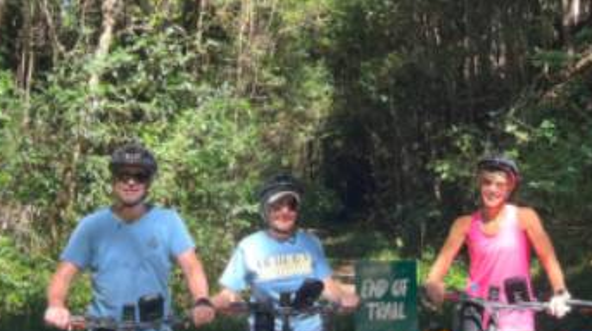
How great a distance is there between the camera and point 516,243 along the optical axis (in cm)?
566

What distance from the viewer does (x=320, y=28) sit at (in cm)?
2005

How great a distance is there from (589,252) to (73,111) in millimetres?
7073

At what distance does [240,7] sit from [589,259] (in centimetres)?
731

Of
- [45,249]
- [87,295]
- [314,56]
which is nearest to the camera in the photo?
[87,295]

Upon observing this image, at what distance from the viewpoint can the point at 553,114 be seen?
53.4 ft

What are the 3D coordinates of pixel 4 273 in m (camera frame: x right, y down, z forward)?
(-3.41, 1.27, 13.71)

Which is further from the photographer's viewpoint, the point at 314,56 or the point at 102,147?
the point at 314,56

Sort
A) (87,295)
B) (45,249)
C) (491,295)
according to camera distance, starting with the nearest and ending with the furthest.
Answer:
(491,295), (87,295), (45,249)

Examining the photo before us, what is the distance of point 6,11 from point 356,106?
6.51 meters

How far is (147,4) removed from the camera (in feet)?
58.3

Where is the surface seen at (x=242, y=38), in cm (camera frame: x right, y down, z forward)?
(-84, -201, 1835)

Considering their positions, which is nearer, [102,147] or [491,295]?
[491,295]

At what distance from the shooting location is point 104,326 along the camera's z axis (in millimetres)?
5034

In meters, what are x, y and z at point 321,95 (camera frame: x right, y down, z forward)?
(0.47, -1.25, 20.56)

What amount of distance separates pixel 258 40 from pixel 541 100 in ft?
15.6

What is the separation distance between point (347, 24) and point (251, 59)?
241cm

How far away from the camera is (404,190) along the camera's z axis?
20.6 metres

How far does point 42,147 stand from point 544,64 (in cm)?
710

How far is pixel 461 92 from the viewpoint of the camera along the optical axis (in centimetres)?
1910

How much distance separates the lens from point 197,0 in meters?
18.3

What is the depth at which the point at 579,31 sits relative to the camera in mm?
18078

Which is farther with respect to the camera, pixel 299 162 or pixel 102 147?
pixel 299 162
